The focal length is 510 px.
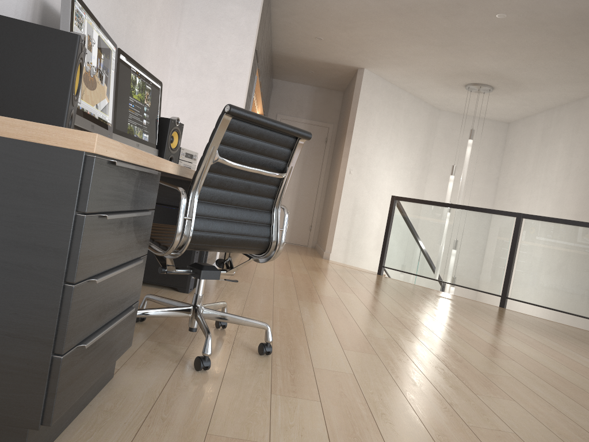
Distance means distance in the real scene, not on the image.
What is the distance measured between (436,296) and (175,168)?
3.97 meters

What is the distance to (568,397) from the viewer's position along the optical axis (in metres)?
2.44

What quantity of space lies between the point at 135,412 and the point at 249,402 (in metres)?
0.39

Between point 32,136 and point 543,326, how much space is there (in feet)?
15.0

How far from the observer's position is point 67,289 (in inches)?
42.6

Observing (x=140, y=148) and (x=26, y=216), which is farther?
(x=140, y=148)

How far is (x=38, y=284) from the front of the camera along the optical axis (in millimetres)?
1073

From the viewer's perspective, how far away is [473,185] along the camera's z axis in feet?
28.8

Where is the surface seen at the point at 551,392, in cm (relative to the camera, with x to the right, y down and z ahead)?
(124, 83, 246)

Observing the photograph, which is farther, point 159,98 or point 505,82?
point 505,82

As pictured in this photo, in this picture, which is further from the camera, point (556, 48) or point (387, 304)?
point (556, 48)

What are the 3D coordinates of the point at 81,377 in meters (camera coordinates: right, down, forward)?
(-0.52, 0.38, 1.24)

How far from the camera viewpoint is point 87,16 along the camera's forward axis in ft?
6.47

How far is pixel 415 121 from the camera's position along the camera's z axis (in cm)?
820

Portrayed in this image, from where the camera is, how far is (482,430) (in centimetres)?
182

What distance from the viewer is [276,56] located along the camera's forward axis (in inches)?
284

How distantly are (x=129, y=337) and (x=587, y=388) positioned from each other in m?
2.36

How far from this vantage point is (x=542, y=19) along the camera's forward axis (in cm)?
457

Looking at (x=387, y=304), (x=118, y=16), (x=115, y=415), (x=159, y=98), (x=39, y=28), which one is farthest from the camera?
(x=387, y=304)

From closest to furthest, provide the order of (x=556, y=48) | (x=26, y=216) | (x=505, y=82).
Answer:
(x=26, y=216), (x=556, y=48), (x=505, y=82)

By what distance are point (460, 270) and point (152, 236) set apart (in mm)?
4366

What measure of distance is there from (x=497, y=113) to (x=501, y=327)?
5.12 m

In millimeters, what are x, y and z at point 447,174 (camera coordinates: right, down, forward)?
(2621, -795, 8754)
